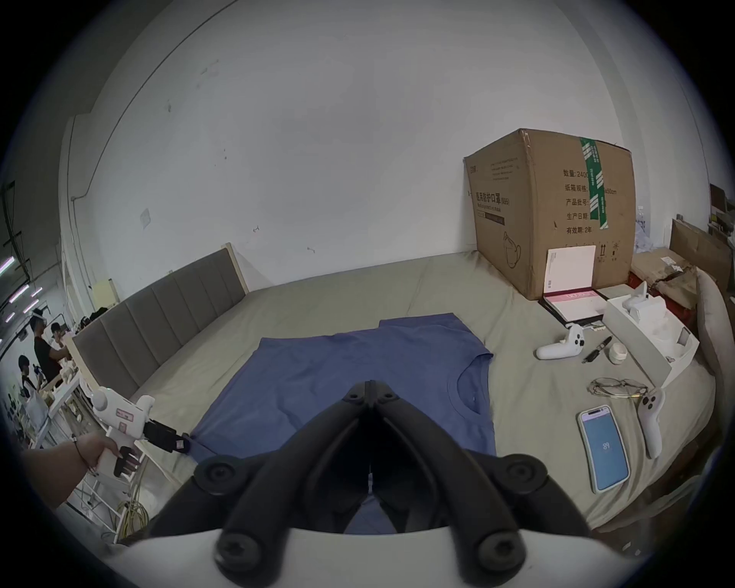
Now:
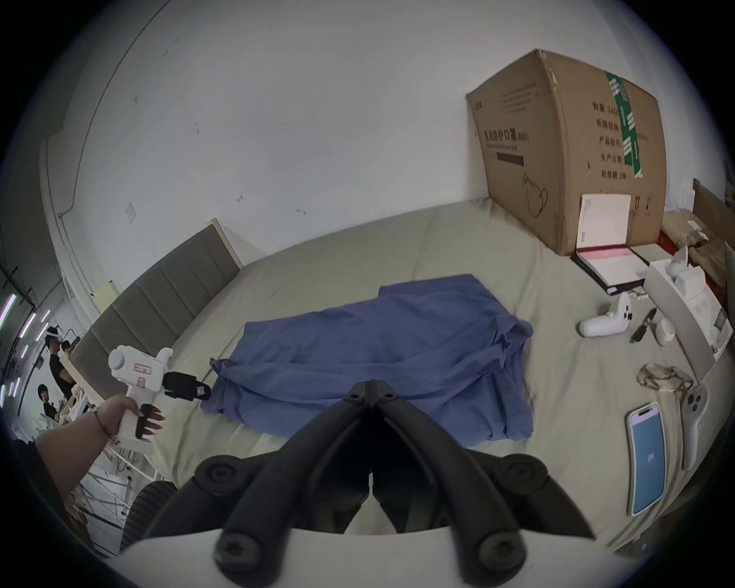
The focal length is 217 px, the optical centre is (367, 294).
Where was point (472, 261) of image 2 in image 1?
[454, 303]
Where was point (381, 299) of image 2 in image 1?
[381, 328]
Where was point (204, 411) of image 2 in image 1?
[216, 409]
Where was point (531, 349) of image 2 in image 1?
[494, 369]
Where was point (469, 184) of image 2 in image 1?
[461, 238]
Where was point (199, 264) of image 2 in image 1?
[210, 282]
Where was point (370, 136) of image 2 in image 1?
[379, 190]
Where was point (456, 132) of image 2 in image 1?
[452, 192]
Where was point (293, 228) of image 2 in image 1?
[301, 264]
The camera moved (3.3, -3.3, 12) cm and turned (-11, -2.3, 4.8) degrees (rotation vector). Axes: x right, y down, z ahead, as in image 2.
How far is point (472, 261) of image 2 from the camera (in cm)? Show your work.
Match in image 1: (454, 303)
Lens distortion: too large to triangulate
Depth by eye: about 49.2 cm
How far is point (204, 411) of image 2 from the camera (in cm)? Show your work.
Match in image 1: (216, 409)
Lens distortion: too large to triangulate
Depth by eye: about 36.4 cm
